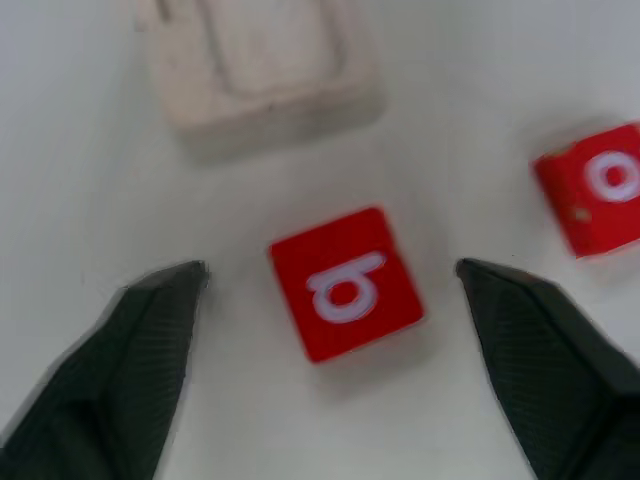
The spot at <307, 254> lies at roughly 0.101 m from the camera.
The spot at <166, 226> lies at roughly 0.110 m from the camera.
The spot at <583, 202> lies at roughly 0.110 m from the camera.
